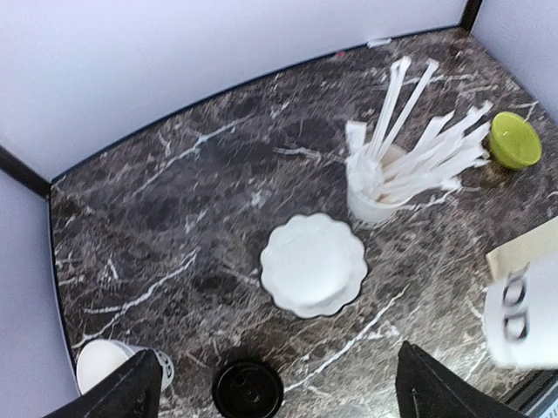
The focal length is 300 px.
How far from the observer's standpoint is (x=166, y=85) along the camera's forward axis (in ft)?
1.694

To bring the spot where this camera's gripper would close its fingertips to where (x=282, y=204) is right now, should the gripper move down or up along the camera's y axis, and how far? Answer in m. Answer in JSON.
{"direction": "up", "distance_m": 0.063}

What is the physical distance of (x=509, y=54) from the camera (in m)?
0.558

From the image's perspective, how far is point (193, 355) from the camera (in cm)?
37.7

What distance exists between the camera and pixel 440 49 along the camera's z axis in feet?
1.866

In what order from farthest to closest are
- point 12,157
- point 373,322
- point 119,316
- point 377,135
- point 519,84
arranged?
point 519,84 > point 12,157 > point 119,316 > point 373,322 > point 377,135

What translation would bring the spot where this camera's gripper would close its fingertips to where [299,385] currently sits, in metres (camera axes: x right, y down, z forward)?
(0.034, 0.177, 0.256)

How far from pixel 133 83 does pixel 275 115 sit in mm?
273

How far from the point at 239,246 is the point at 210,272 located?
0.185ft

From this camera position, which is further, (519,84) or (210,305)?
(519,84)

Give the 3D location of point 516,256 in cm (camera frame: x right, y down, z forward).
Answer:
(40.1, 7.6, 37.2)

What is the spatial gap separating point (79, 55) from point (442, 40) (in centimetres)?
79.1

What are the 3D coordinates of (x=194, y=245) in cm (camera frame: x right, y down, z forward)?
(-11.6, 5.3, 44.2)

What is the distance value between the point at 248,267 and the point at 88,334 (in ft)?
0.969

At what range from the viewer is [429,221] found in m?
0.416

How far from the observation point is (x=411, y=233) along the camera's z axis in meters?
0.412

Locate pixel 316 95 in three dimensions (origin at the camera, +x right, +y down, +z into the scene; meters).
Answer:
(0.085, -0.217, 0.533)

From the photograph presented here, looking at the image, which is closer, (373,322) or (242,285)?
(373,322)

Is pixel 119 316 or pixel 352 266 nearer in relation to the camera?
pixel 352 266

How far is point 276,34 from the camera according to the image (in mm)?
514

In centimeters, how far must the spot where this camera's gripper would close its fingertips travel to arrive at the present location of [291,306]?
27.0

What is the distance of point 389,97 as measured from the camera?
296mm

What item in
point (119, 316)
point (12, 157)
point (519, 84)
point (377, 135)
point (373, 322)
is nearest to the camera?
point (377, 135)

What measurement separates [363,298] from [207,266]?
8.93 inches

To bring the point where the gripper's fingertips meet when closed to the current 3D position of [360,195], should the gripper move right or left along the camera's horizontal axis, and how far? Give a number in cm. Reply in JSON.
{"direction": "right", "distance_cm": 9.8}

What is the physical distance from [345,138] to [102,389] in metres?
0.489

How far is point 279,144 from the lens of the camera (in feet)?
1.626
